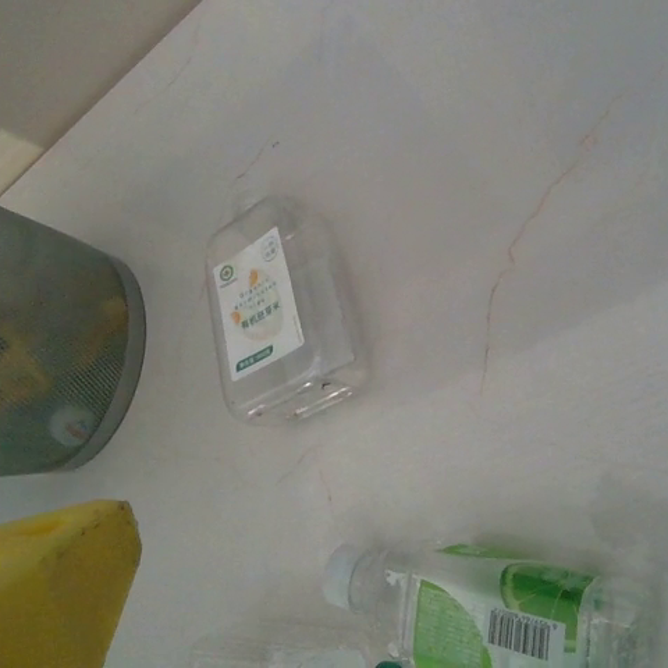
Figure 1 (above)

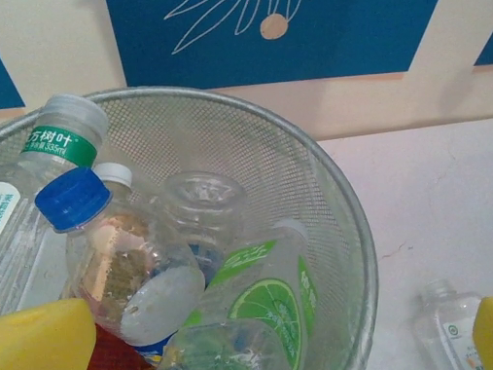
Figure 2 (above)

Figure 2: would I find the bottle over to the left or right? left
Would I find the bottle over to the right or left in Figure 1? right
